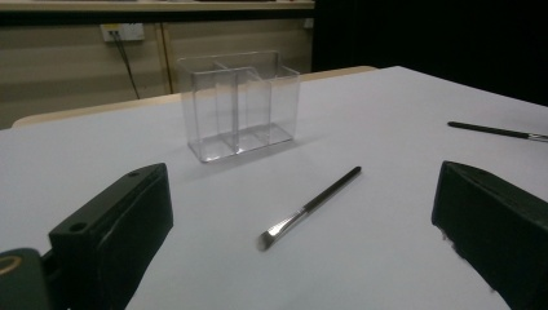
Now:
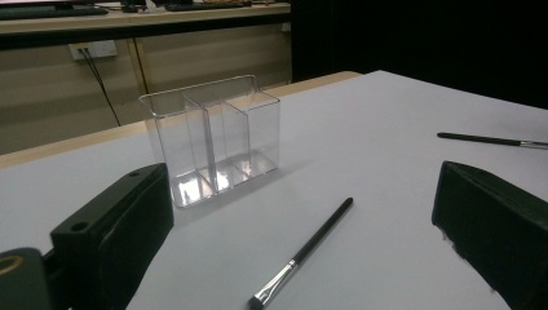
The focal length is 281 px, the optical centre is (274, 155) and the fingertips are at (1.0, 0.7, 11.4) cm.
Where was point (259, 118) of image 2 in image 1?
[280, 93]
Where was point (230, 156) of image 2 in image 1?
[251, 126]
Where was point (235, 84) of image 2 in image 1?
[261, 59]
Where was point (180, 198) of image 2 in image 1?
[205, 154]
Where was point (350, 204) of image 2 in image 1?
[358, 172]
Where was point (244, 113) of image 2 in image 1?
[268, 86]
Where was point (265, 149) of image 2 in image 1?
[283, 123]
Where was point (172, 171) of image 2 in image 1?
[200, 129]
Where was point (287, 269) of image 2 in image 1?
[297, 213]
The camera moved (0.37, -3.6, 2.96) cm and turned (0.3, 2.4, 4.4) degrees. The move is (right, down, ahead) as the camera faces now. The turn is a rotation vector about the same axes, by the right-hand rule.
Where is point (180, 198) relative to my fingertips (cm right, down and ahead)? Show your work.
Same point in image 1: (205, 154)
Lens distortion: small
Without the rotation = (205, 154) rotated by (-0.3, -2.4, -4.4) degrees = (193, 161)
Disparity in y = 161 - 198 = -37 px
Pixels from centre = 161 - 155 = 6 px
Depth = (focal length · move down - pixels from centre · move ahead) / disparity = (281 · (-3.6) - 6 · 2.96) / (-37) = (-1011.6 - 17.76) / (-37) = -1029.36 / (-37) = 27.8 cm
Right of the camera = (x - centre x) · depth / focal length = (180 - 274) · 27.8 / 281 = -9.3 cm
Down from the camera = (y - centre y) · depth / focal length = (198 - 155) · 27.8 / 281 = 4.3 cm
From the fingertips = (right, down, depth) - fingertips = (-9.3, 4.3, 27.8) - (1.0, 0.7, 11.4) = (-10.3, 3.6, 16.4) cm
Between the fingers? no
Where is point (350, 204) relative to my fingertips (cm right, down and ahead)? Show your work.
Same point in image 1: (358, 172)
Lens distortion: small
Without the rotation = (358, 172) rotated by (-0.3, -2.4, -4.4) degrees = (346, 167)
Disparity in y = 167 - 204 = -37 px
Pixels from centre = 167 - 155 = 12 px
Depth = (focal length · move down - pixels from centre · move ahead) / disparity = (281 · (-3.6) - 12 · 2.96) / (-37) = (-1011.6 - 35.52) / (-37) = -1047.12 / (-37) = 28.3 cm
Right of the camera = (x - centre x) · depth / focal length = (350 - 274) · 28.3 / 281 = 7.7 cm
Down from the camera = (y - centre y) · depth / focal length = (204 - 155) · 28.3 / 281 = 4.9 cm
From the fingertips = (right, down, depth) - fingertips = (7.7, 4.9, 28.3) - (1.0, 0.7, 11.4) = (6.7, 4.2, 16.9) cm
Between the fingers? no
